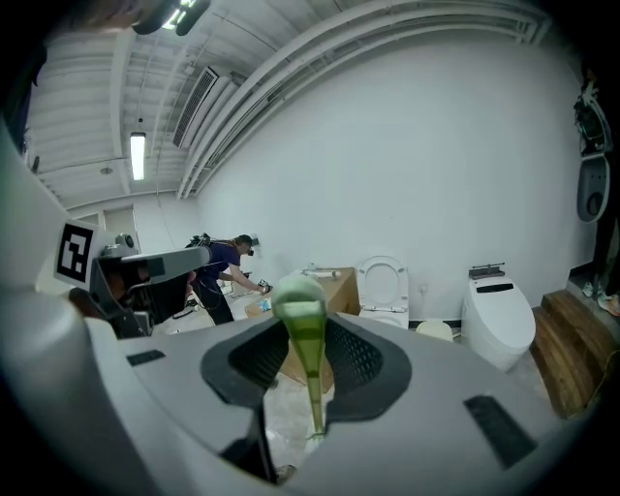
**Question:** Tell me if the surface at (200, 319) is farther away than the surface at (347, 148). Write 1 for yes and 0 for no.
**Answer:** 1

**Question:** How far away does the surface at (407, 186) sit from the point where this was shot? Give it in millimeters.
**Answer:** 916mm.

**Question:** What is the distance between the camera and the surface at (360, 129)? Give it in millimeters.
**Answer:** 977mm.

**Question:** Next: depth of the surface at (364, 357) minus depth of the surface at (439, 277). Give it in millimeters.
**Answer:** -840mm.

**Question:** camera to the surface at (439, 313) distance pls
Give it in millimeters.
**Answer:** 931mm.

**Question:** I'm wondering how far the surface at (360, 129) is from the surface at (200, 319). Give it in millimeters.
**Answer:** 3706mm.

